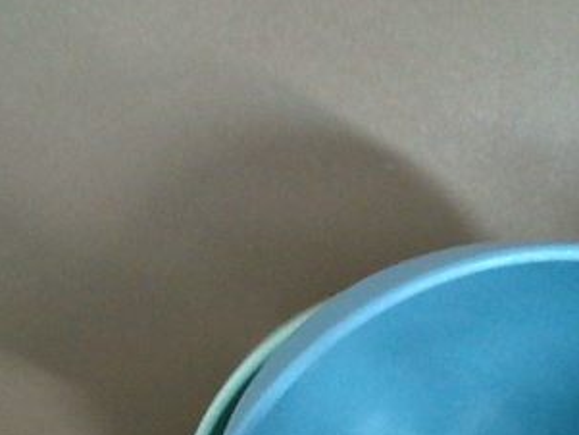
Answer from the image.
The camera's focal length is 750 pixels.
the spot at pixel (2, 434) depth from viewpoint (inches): 9
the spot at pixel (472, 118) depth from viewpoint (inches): 9
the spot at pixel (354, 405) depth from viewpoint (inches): 7
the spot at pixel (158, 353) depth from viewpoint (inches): 9
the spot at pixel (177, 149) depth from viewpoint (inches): 9
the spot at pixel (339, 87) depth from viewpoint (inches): 9
